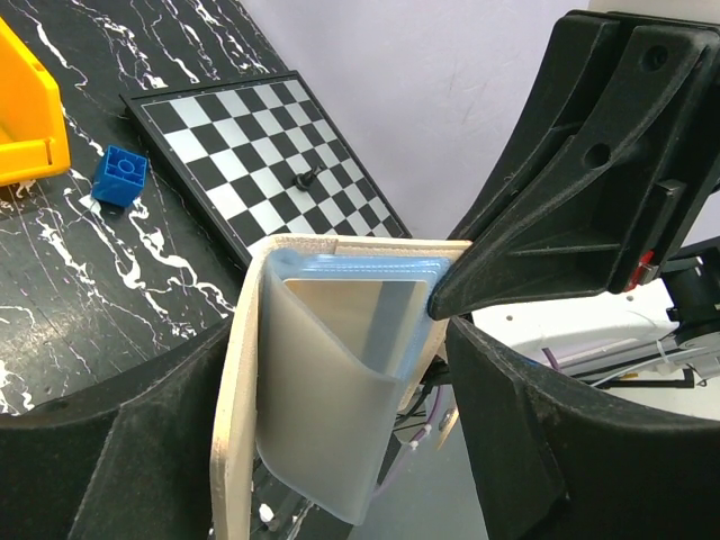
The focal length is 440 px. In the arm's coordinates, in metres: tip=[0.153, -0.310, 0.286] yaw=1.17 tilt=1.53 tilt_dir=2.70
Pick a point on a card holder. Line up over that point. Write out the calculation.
Card holder: at (345, 323)
Spot straight below the gripper: (82, 464)
Error right in the image ≈ 0.007 m
Error up in the image ≈ 0.007 m
Image right, in the arm's axes = (cos(yaw), sin(yaw)) = (cos(1.17), sin(1.17)) = (0.390, 0.921)
Image up, in the arm's axes = (-sin(yaw), cos(yaw)) = (-0.921, 0.390)
Move = error right * image right + error up * image up = 0.007 * (0.390, 0.921) + 0.007 * (-0.921, 0.390) = (-0.004, 0.009) m
Target = tip + move = (0.153, -0.310) + (-0.004, 0.009) = (0.149, -0.301) m
Length of the move = sqrt((-0.004)^2 + 0.009^2) = 0.010 m
Lined up already (within 0.02 m)? 0.010 < 0.02, so yes
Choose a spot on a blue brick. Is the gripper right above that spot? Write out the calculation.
Blue brick: at (120, 171)
Spot straight below the gripper: (82, 464)
Error right in the image ≈ -0.060 m (measured in the arm's xy plane; from this camera angle, the point appears right of the landing spot)
Error up in the image ≈ 0.219 m
Image right, in the arm's axes = (cos(yaw), sin(yaw)) = (cos(1.17), sin(1.17)) = (0.390, 0.921)
Image up, in the arm's axes = (-sin(yaw), cos(yaw)) = (-0.921, 0.390)
Move = error right * image right + error up * image up = -0.060 * (0.390, 0.921) + 0.219 * (-0.921, 0.390) = (-0.225, 0.030) m
Target = tip + move = (0.153, -0.310) + (-0.225, 0.030) = (-0.072, -0.280) m
Length of the move = sqrt((-0.225)^2 + 0.030^2) = 0.227 m
Lined up (within 0.02 m)? 0.227 >= 0.02, so no
